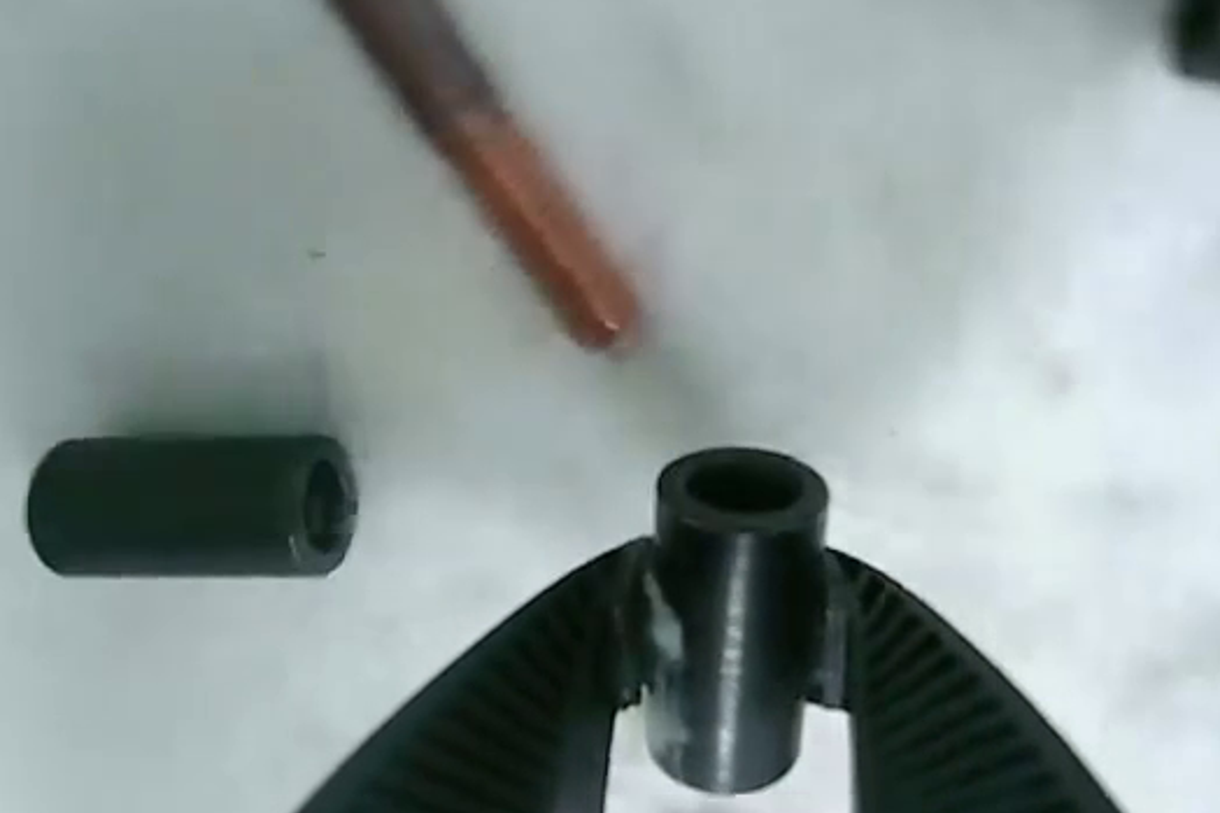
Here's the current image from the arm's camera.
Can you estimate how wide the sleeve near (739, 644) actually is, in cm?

About 2.5 cm across.

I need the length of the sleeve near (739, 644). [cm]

3.8 cm.

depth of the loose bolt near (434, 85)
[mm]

Close to 104 mm.

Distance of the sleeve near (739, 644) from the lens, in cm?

Estimated at 10.8 cm.

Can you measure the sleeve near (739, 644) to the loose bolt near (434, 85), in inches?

About 2.5 in, straight-line.

